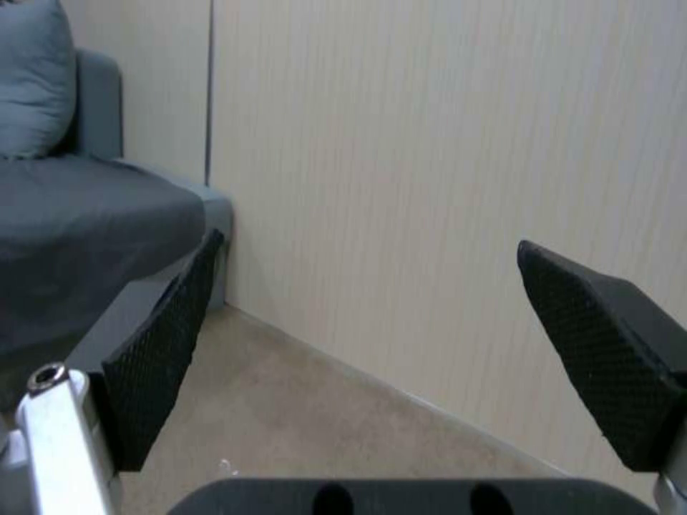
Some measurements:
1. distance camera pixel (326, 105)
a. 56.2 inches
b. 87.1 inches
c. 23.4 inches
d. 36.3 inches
d
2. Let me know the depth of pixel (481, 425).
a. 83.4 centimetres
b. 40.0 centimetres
a
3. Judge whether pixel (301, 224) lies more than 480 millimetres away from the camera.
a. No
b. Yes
b
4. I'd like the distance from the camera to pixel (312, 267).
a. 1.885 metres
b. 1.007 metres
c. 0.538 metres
b
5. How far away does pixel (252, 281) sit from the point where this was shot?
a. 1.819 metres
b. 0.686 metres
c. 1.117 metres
c
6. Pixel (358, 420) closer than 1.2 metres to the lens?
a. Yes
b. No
a
